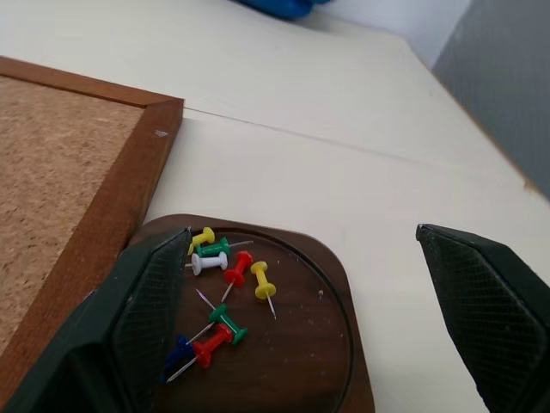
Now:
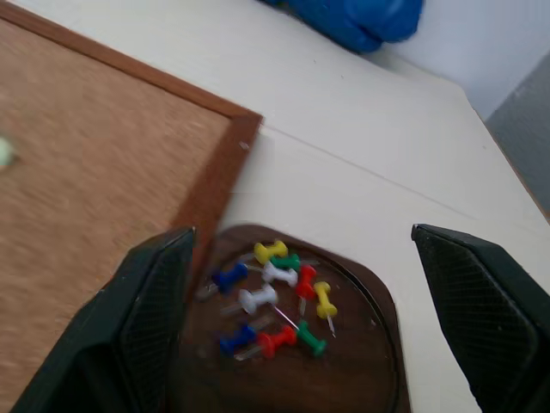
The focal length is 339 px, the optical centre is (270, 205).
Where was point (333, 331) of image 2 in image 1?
[273, 312]
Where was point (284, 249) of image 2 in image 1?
[211, 235]
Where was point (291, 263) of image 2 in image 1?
[221, 248]
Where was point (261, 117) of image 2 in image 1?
[181, 100]
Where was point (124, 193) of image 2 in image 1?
[15, 209]
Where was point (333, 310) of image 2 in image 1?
[272, 288]
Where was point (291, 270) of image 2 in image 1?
[223, 256]
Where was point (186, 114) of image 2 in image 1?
[90, 112]
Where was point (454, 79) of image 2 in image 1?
[394, 31]
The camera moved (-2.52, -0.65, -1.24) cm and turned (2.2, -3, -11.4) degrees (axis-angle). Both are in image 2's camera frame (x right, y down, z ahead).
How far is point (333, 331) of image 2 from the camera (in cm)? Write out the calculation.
In image 1: (273, 312)
Lens distortion: small
Without the rotation = (273, 312) rotated by (-2.2, 3, 11.4) degrees = (268, 327)
Disparity in x = 268 - 333 = -65 px
Pixels from centre = 268 - 270 = -2 px
Depth = (focal length · move right - pixels from centre · move ahead) / disparity = (339 · (-2.52) - (-2) · (-1.24)) / (-65) = (-854.28 - 2.48) / (-65) = -856.76 / (-65) = 13.2 cm
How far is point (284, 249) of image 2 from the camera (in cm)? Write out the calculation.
In image 1: (211, 235)
Lens distortion: small
Without the rotation = (211, 235) rotated by (-2.2, 3, 11.4) degrees = (223, 237)
Disparity in x = 223 - 284 = -61 px
Pixels from centre = 223 - 270 = -47 px
Depth = (focal length · move right - pixels from centre · move ahead) / disparity = (339 · (-2.52) - (-47) · (-1.24)) / (-61) = (-854.28 - 58.28) / (-61) = -912.56 / (-61) = 15.0 cm
